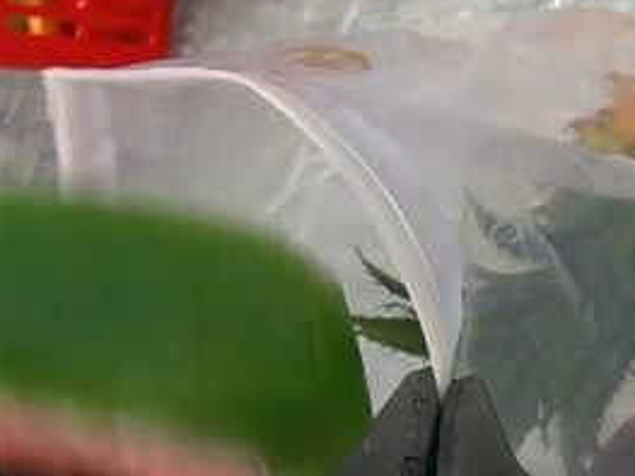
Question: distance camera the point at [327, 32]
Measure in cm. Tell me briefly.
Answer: About 51.3cm from the camera.

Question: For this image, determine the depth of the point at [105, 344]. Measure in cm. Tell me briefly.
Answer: Around 13.5cm.

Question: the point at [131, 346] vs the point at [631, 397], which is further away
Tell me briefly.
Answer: the point at [631, 397]

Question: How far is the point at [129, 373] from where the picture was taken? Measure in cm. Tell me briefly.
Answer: Around 13.7cm.

